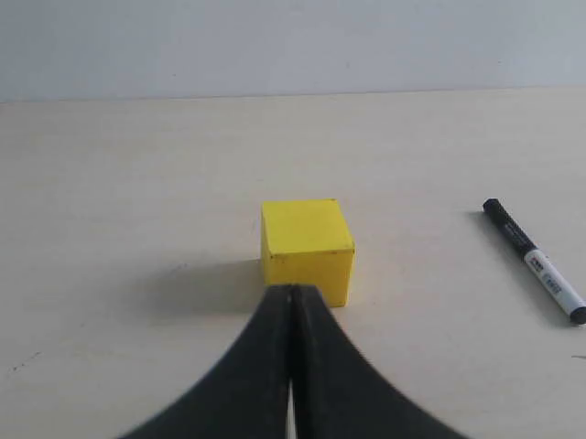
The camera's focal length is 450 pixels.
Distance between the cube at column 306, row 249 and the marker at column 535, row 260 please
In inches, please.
Roughly 8.3 inches in a straight line.
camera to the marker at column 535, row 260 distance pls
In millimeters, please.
Its depth is about 385 millimeters.
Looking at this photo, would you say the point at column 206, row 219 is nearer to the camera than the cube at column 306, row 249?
nope
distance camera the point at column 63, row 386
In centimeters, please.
Roughly 28.7 centimeters from the viewpoint.
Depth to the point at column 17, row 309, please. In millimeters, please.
The depth is 336 millimeters.
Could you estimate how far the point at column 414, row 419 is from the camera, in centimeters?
About 6.3 centimeters.
